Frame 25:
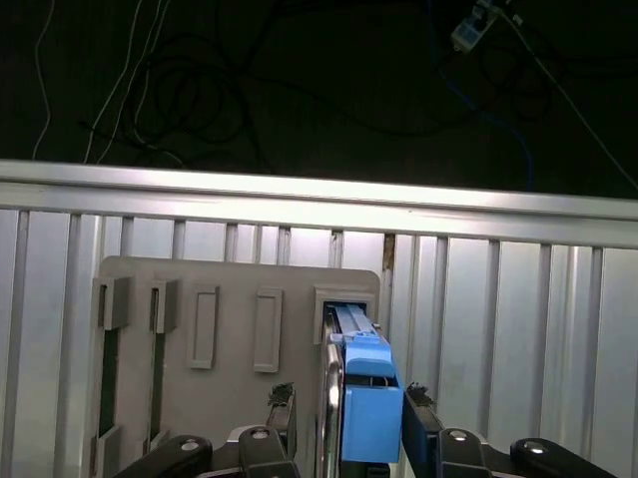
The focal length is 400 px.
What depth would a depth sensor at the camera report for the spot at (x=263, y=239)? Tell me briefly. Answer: Close to 29.7 centimetres.
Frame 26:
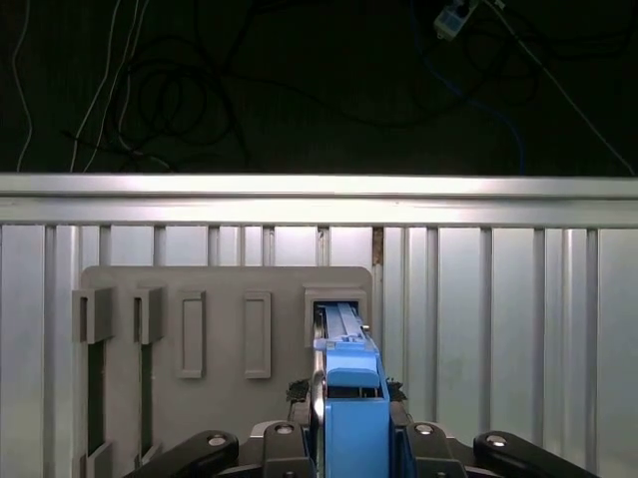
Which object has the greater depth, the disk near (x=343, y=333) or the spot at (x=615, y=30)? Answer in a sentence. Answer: The spot at (x=615, y=30) is more distant.
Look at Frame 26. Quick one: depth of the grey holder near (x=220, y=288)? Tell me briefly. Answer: Close to 27.6 centimetres.
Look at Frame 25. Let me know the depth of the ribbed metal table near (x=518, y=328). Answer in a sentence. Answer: I'd estimate 29.8 centimetres.
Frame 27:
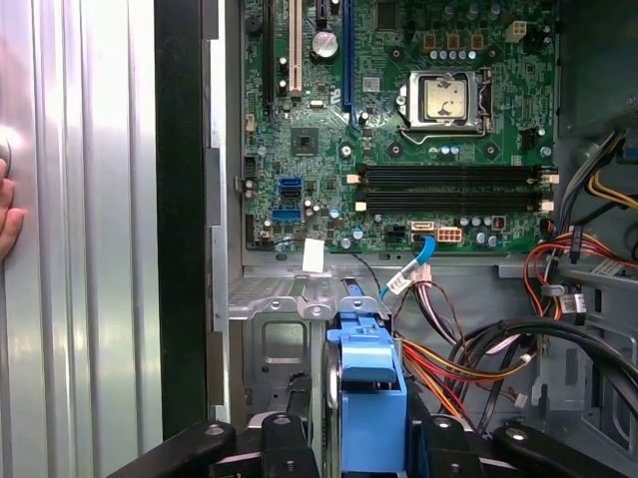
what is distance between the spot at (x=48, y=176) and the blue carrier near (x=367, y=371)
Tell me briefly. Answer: Approximately 33.6 centimetres.
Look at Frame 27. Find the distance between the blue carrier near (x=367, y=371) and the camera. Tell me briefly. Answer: Looks like 12.4 centimetres.
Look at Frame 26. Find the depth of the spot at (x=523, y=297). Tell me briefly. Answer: About 29.0 centimetres.
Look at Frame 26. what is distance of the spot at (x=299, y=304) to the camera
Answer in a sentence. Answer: The camera is 27.9 centimetres from the spot at (x=299, y=304).
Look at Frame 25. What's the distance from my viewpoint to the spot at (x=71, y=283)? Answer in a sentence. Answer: It's roughly 29.6 centimetres from the lens.
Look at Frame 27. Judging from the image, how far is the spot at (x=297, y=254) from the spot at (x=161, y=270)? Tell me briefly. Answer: Approximately 17.0 centimetres.
